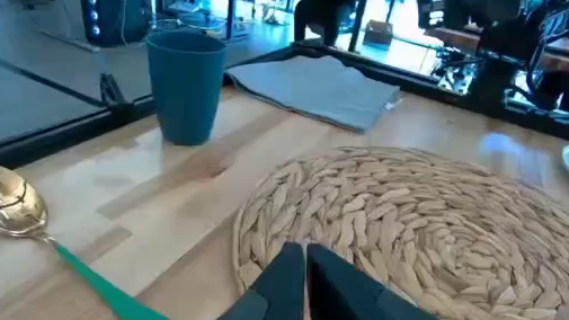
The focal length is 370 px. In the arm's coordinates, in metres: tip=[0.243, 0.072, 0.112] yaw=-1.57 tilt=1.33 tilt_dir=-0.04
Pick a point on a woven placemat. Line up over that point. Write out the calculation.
Woven placemat: pixel (490, 255)
Spot straight below the gripper: below the picture
Offset right in the picture: about 0.180 m
Offset up in the picture: about 0.137 m
Picture right, in the arm's axes = (cos(yaw), sin(yaw)) = (cos(-1.57), sin(-1.57)) = (0.001, -1.000)
Picture up, in the arm's axes = (-sin(yaw), cos(yaw)) = (1.000, 0.001)
Move = offset right * picture right + offset up * picture up = 0.180 * (0.001, -1.000) + 0.137 * (1.000, 0.001) = (0.137, -0.180) m
Goal = tip + move = (0.243, 0.072) + (0.137, -0.180) = (0.380, -0.108) m
Length of the move = sqrt(0.137^2 + (-0.180)^2) = 0.226 m
Lined up to begin with (within 0.02 m)? 0.226 >= 0.02, so no
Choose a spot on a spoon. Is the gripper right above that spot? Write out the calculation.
Spoon: pixel (7, 202)
Spot straight below the gripper: below the picture
Offset right in the picture: about -0.191 m
Offset up in the picture: about 0.135 m
Picture right, in the arm's axes = (cos(yaw), sin(yaw)) = (cos(-1.57), sin(-1.57)) = (0.001, -1.000)
Picture up, in the arm's axes = (-sin(yaw), cos(yaw)) = (1.000, 0.001)
Move = offset right * picture right + offset up * picture up = -0.191 * (0.001, -1.000) + 0.135 * (1.000, 0.001) = (0.135, 0.191) m
Goal = tip + move = (0.243, 0.072) + (0.135, 0.191) = (0.378, 0.263) m
Length of the move = sqrt(0.135^2 + 0.191^2) = 0.234 m
Lined up (within 0.02 m)? 0.234 >= 0.02, so no
